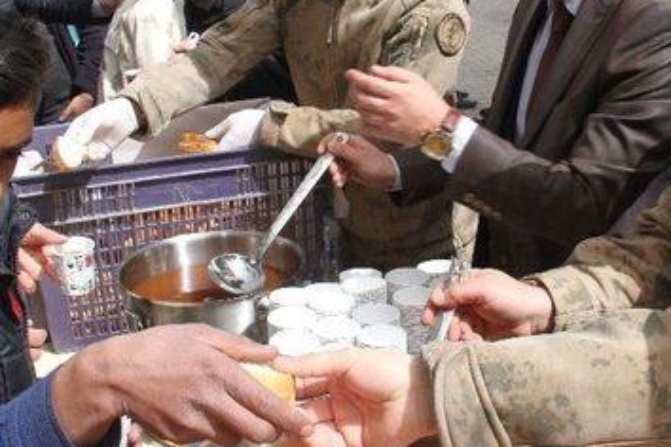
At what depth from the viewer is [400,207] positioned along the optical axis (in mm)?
2885

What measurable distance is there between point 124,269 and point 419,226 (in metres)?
0.98

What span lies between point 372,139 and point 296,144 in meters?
0.23

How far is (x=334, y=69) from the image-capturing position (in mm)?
3200

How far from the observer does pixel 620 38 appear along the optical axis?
2334 mm

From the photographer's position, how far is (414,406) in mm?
1407

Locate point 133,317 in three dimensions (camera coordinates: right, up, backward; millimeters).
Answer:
(-529, -246, -2540)

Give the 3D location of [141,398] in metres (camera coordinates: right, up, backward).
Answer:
(-0.26, -0.24, -1.33)

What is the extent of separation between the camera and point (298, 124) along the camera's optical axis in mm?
2823

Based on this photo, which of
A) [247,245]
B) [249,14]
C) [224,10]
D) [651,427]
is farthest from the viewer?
[224,10]

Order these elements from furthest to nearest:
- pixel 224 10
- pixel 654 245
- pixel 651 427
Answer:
pixel 224 10, pixel 654 245, pixel 651 427

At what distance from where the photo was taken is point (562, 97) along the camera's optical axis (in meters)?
2.46

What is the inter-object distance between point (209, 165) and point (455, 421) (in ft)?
5.58

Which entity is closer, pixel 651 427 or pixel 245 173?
pixel 651 427

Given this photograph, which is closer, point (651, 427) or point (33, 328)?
point (651, 427)

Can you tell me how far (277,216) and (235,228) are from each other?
0.15 metres

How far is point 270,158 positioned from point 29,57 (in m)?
1.27

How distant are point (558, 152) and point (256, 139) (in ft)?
3.11

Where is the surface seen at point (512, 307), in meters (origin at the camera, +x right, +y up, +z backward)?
(0.34, -0.16, -1.81)

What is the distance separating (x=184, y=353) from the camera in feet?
4.39

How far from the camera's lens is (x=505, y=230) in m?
2.79

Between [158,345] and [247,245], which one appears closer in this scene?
[158,345]

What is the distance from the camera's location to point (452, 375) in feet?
4.36
